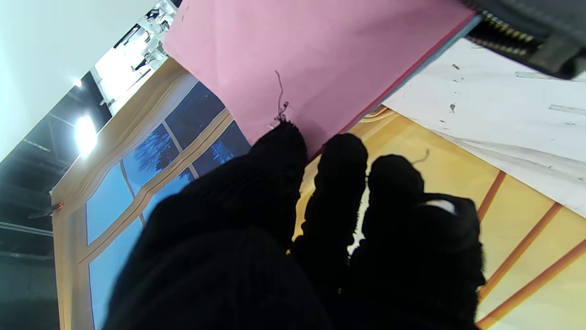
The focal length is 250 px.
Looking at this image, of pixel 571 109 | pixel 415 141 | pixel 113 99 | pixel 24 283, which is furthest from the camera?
pixel 113 99

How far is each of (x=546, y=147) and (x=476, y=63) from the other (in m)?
0.156

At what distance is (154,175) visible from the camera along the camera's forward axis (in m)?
0.768

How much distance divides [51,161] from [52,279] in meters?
1.627

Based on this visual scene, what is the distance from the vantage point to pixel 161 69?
3.351ft

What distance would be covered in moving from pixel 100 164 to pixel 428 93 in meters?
1.083

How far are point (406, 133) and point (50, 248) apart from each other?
3311 mm

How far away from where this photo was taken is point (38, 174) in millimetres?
2672

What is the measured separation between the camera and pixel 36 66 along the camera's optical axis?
0.862 metres

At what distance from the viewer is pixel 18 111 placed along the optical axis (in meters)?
0.916

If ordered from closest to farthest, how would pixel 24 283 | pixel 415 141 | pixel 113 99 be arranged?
pixel 415 141 < pixel 24 283 < pixel 113 99

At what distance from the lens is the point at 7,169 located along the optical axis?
2380 millimetres

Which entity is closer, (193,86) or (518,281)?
(518,281)

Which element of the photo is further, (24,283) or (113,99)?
(113,99)

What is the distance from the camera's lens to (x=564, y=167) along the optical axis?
34.4cm

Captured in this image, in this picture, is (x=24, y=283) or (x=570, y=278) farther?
(x=24, y=283)

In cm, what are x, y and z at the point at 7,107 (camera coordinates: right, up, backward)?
(-102.7, 21.8, -88.1)

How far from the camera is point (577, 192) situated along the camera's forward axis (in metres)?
0.359

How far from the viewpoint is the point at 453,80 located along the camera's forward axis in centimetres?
37.5

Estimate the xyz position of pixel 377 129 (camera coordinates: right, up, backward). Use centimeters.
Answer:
(19.5, 8.7, -57.0)

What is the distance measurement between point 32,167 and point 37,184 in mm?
288

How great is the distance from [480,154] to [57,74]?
1.353 m

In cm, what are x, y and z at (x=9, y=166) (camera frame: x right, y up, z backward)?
(-281.0, 1.3, -243.4)
